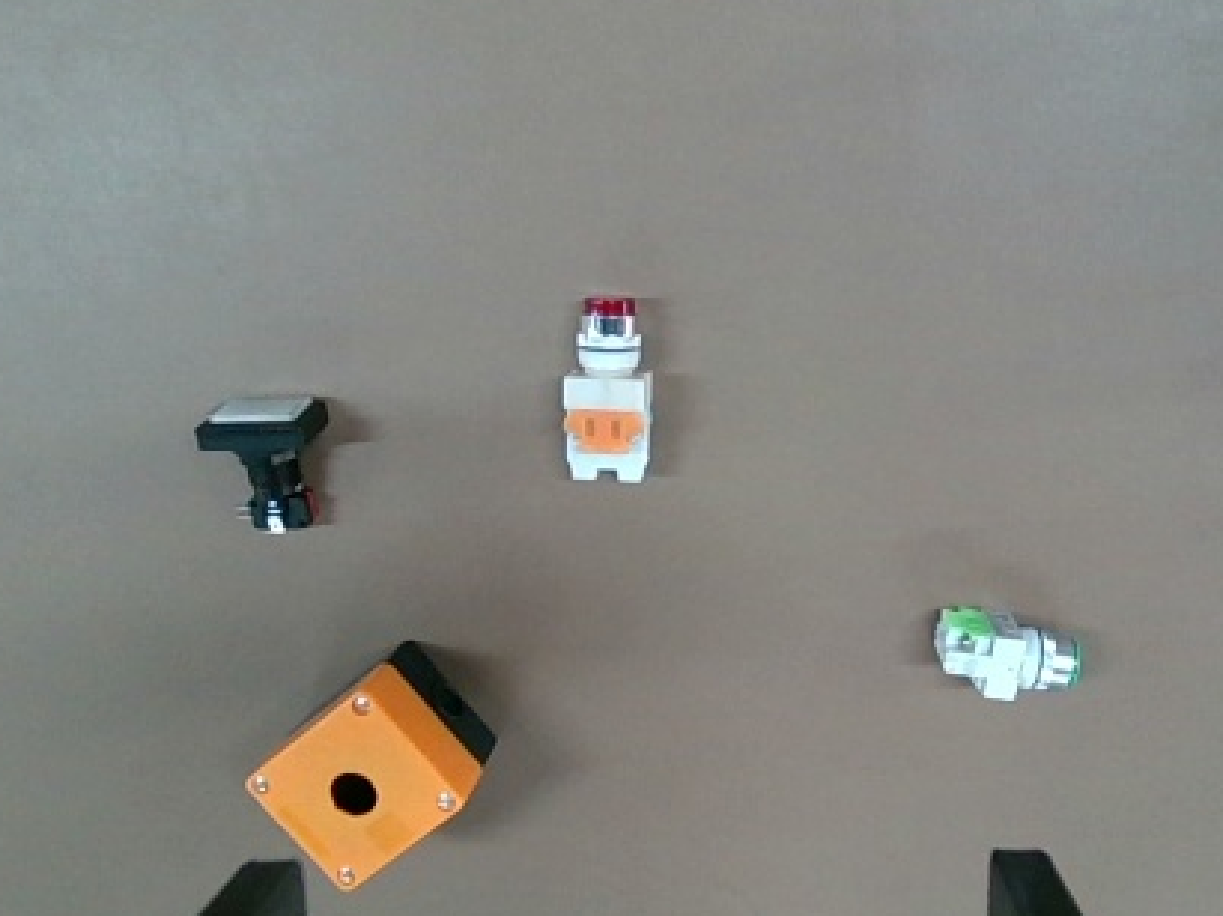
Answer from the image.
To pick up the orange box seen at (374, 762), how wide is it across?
~10 centimeters
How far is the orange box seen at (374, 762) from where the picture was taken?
~52 centimeters
